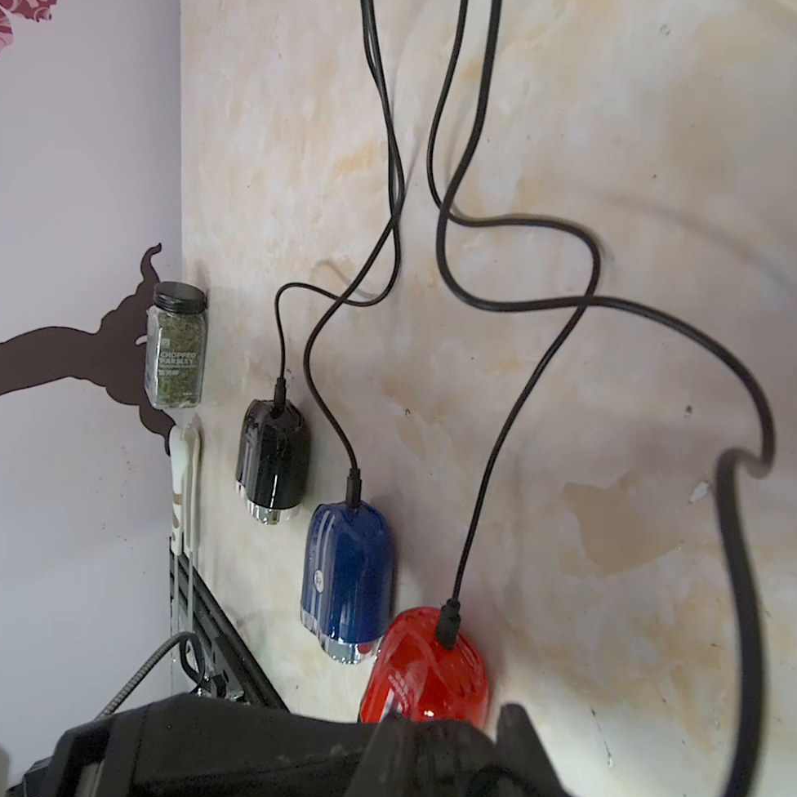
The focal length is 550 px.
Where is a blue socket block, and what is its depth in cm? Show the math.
Location: (350, 554)
Opposite edges: (303, 579), (393, 586)
Apparent size = sqrt((393 - 303)^2 + (586 - 579)^2) = 90 px
Actual size: about 4.7 cm
Depth = focal length * actual size / apparent size = 550 * 4.7 / 90 = 28.7 cm
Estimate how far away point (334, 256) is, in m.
0.31
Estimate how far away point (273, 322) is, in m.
0.39
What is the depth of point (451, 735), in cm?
9.2
